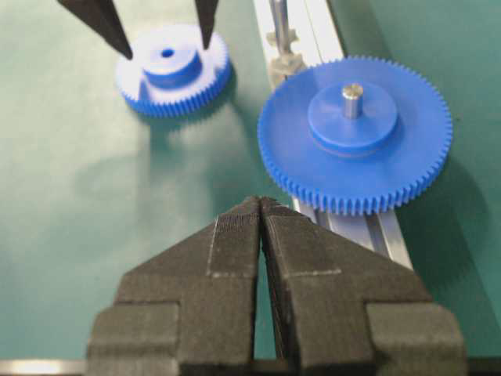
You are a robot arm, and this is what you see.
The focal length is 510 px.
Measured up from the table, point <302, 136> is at 5.1 cm.
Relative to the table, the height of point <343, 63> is 5.1 cm.
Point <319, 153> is 5.1 cm above the table.
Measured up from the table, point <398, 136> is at 5.2 cm.
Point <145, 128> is 0.0 cm above the table.
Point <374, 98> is 6.0 cm above the table.
